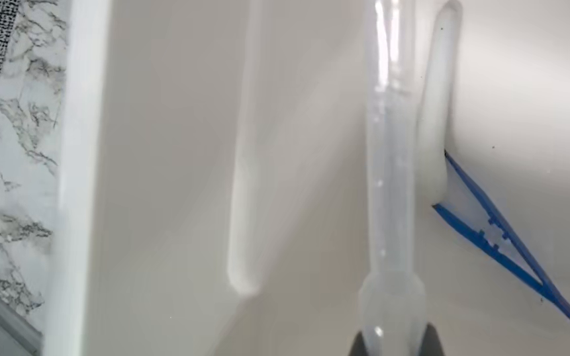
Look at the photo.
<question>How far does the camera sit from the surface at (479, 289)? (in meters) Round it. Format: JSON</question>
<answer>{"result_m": 0.24}</answer>
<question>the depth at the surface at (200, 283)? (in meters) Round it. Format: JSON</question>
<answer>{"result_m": 0.16}</answer>
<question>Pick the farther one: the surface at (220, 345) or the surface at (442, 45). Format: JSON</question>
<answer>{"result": "surface at (442, 45)"}</answer>
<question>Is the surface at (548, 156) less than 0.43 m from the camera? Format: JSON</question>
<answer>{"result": true}</answer>
